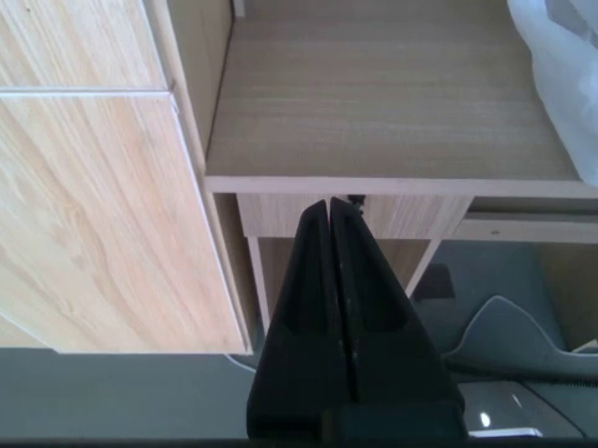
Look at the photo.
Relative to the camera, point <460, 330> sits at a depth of 110 cm.
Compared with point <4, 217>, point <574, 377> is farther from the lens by 53 cm.
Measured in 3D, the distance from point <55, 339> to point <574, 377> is 126 cm.
